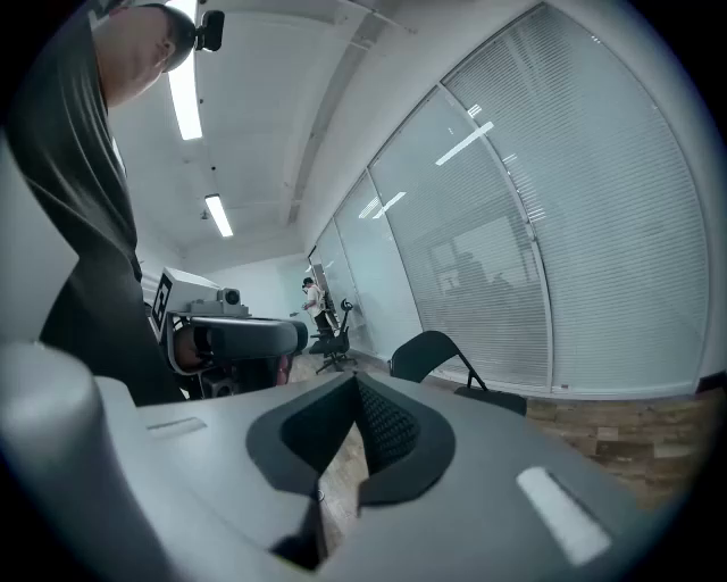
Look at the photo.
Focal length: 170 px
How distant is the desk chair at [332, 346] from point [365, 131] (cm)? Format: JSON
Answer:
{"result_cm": 299}
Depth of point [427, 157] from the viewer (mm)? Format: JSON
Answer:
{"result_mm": 1174}
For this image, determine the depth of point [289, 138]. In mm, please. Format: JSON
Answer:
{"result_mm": 2082}
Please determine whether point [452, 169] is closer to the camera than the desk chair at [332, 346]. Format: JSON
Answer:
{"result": true}
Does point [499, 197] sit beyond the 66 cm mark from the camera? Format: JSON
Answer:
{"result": true}
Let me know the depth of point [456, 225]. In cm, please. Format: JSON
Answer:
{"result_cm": 119}
